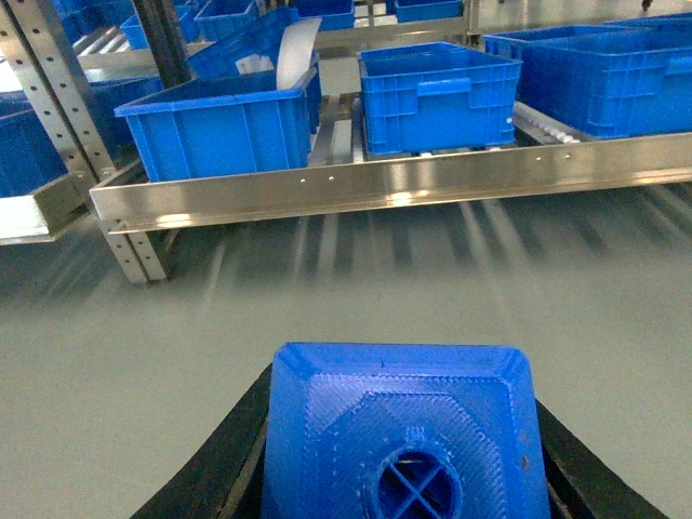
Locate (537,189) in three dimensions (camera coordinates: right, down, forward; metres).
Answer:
(0.367, -0.163, 0.879)

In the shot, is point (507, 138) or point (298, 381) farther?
point (507, 138)

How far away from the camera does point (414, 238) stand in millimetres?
1295

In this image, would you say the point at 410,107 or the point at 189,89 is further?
the point at 189,89

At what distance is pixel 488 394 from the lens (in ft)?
0.222

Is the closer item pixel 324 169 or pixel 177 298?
pixel 324 169

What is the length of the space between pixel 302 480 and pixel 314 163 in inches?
34.97

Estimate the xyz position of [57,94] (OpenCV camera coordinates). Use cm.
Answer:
(-62.1, -36.8, 90.6)

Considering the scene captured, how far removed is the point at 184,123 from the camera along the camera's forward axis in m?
0.840

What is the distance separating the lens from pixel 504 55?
54.59 inches

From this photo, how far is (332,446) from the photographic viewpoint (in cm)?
6.5

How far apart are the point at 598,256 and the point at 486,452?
1236 mm

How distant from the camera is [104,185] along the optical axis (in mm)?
928

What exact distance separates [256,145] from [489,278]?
65.1 cm

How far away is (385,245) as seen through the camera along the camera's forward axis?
128.6 cm

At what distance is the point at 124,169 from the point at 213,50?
1.490 feet

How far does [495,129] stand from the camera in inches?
36.83
